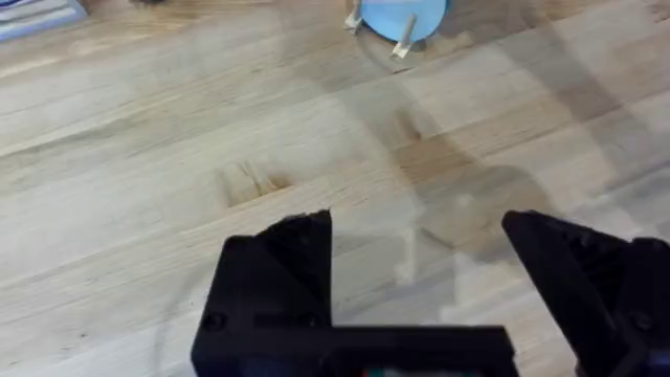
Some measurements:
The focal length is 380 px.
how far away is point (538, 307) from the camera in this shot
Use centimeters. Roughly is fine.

42 centimeters

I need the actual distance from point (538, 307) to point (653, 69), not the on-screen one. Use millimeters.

349 millimeters

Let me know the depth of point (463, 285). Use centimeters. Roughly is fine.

42 centimeters

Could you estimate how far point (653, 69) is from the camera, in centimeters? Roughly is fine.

49 centimeters

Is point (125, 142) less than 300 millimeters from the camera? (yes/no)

no

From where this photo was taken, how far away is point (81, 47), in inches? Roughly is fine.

18 inches

